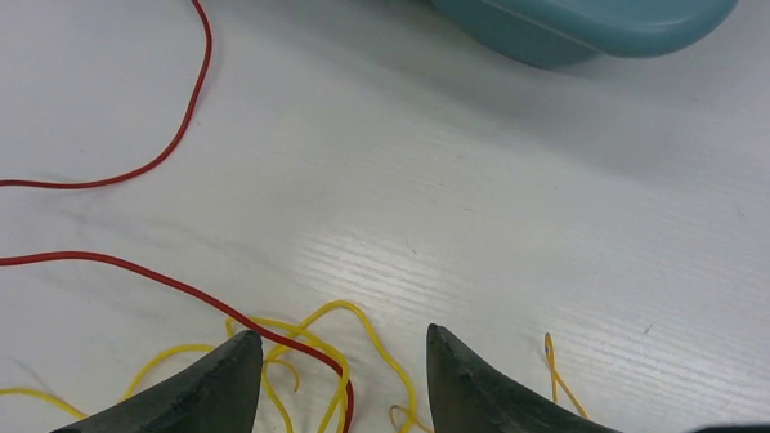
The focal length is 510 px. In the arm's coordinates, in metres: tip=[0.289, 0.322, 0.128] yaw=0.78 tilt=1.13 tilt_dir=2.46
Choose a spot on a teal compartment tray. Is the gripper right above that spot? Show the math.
Teal compartment tray: pixel (547, 14)
Where the gripper would land: (396, 364)
Offset right in the picture ≈ 0.068 m
Offset up in the picture ≈ 0.109 m
Picture right, in the arm's axes = (cos(yaw), sin(yaw)) = (cos(0.78), sin(0.78)) = (0.711, 0.703)
Picture up, in the arm's axes = (-sin(yaw), cos(yaw)) = (-0.703, 0.711)
Move = offset right * picture right + offset up * picture up = 0.068 * (0.711, 0.703) + 0.109 * (-0.703, 0.711) = (-0.028, 0.125) m
New position = tip + move = (0.289, 0.322) + (-0.028, 0.125) = (0.261, 0.447) m
Distance to move = sqrt((-0.028)^2 + 0.125^2) = 0.128 m
Lined up (within 0.02 m)? 0.128 >= 0.02, so no
